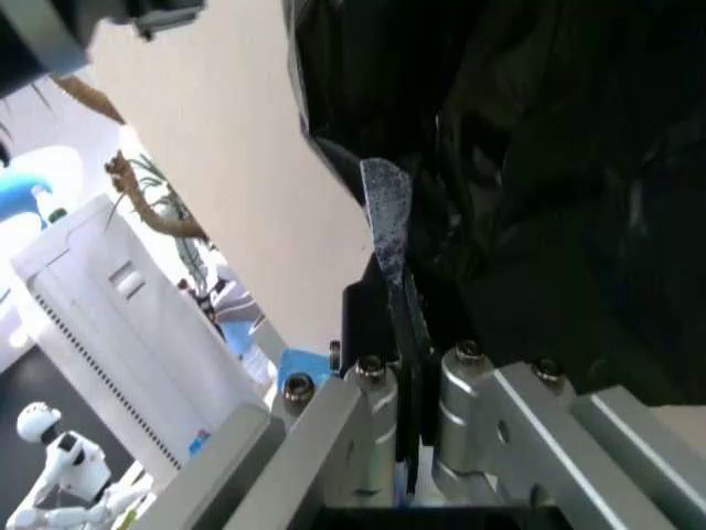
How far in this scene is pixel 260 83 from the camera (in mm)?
431

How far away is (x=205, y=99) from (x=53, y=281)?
0.856 metres

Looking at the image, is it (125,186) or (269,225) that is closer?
(269,225)

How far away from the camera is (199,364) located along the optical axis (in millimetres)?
1204

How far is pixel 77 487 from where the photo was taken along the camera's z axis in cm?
293.7

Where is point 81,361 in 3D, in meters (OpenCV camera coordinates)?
(-0.785, 0.204, 1.045)

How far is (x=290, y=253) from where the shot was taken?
55.1cm

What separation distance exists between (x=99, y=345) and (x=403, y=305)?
121.7cm

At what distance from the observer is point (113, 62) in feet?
1.790

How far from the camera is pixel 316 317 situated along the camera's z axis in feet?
1.945

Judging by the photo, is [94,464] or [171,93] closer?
[171,93]

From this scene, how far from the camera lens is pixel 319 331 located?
0.607 m

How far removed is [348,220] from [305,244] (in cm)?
9.2

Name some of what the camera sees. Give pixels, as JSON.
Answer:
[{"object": "film", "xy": [530, 187]}]

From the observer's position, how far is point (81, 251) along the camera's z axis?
1.073 meters

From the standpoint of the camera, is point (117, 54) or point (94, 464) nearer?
point (117, 54)

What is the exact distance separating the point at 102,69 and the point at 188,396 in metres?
0.822

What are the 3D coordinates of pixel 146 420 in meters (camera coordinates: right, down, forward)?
(-0.612, 0.343, 1.079)
